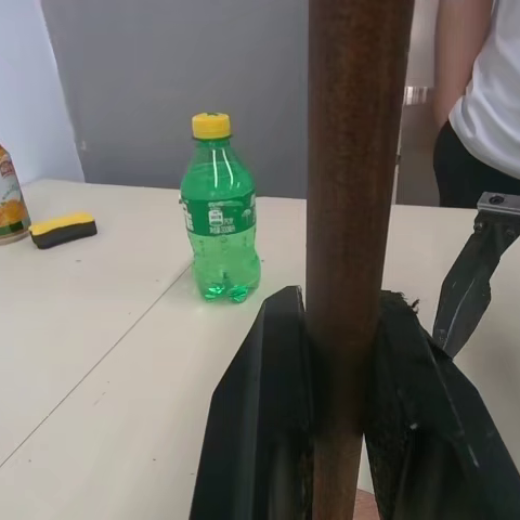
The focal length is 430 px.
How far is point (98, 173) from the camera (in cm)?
82.8
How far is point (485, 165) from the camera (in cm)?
67.3
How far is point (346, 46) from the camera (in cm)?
5.6
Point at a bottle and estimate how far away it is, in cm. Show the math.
Position in the image: (218, 189)
Opposite edges: (212, 112), (224, 297)
Size in the image = √((224 - 212)² + (297 - 112)²) = 185 px
Real size ≈ 15.5 cm
Distance = focal length · real size / size in the image = 430 · 15.5 / 185 = 36.0 cm
